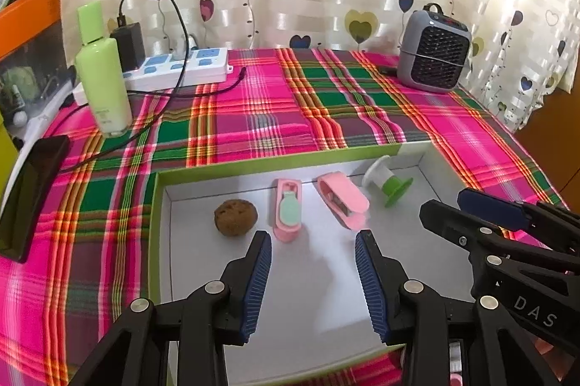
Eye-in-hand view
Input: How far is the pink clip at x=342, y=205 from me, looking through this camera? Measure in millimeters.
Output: Estimated at 195 millimeters.
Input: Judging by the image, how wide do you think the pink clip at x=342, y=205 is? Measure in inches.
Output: Something like 1.1 inches.
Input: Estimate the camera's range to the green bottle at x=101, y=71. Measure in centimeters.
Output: Maybe 17.6 centimeters.
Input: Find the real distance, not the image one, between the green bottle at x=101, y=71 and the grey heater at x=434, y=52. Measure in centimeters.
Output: Best guess: 43.1 centimeters.
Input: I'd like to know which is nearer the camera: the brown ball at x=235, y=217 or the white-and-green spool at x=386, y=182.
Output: Should be the brown ball.
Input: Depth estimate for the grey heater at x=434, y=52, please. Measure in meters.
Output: The depth is 0.333 meters.
